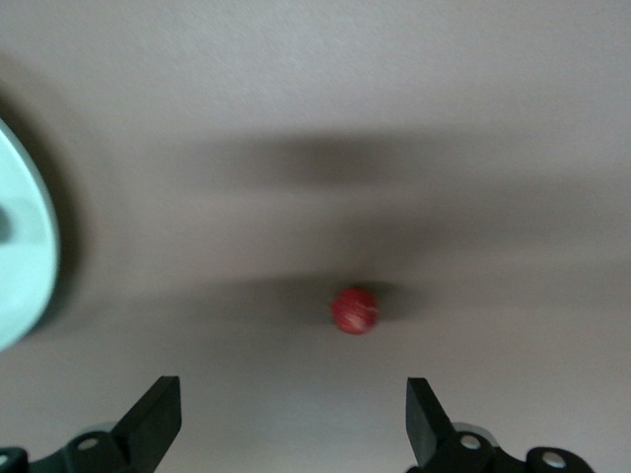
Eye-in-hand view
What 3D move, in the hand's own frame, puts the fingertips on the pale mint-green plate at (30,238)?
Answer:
168 mm to the left / 57 mm up / 74 mm forward.
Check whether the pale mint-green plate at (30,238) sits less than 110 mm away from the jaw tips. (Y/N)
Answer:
N.
